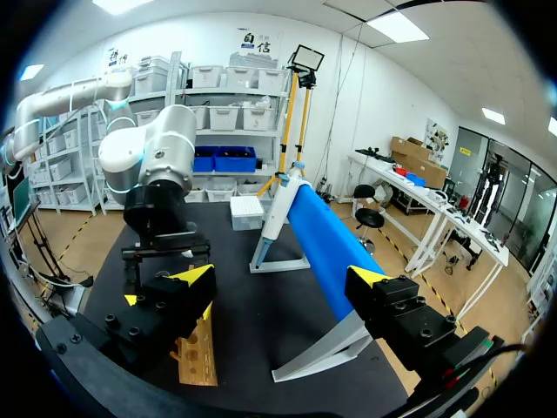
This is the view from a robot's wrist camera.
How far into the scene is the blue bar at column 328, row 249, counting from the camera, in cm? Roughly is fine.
It's about 20 cm away.

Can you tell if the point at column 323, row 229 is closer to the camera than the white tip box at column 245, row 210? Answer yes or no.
Yes.

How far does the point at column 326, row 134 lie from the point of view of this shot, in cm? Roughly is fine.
Roughly 245 cm from the viewpoint.

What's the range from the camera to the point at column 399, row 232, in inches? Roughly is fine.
It's 84 in away.

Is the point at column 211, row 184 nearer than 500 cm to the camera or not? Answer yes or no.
Yes.

